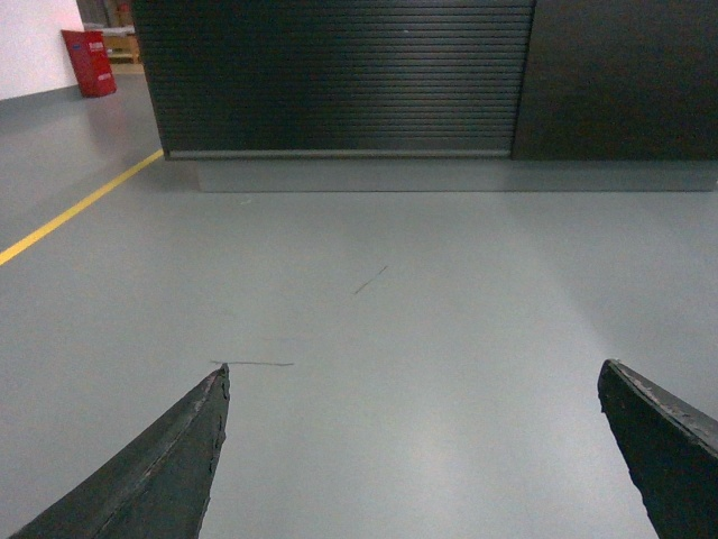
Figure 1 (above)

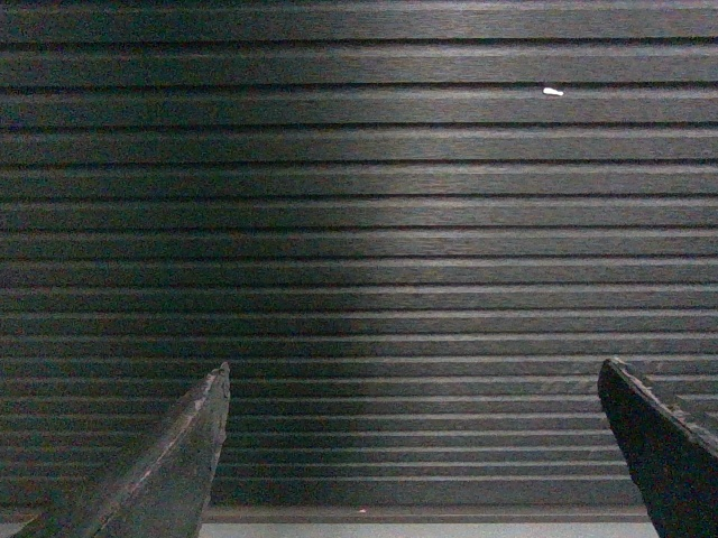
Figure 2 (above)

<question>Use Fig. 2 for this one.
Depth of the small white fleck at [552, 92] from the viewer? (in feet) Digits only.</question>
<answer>0.9</answer>
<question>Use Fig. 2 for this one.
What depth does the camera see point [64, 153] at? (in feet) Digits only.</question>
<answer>0.9</answer>
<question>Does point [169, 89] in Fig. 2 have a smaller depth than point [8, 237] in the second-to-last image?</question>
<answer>yep</answer>
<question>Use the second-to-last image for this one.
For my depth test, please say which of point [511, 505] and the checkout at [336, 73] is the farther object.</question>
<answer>checkout at [336, 73]</answer>
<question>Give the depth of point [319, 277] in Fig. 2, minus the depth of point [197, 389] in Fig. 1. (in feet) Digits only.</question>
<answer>0.8</answer>
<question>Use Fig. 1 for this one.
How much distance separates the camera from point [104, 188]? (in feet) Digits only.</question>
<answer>6.3</answer>
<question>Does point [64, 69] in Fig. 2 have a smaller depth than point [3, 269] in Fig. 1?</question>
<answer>yep</answer>
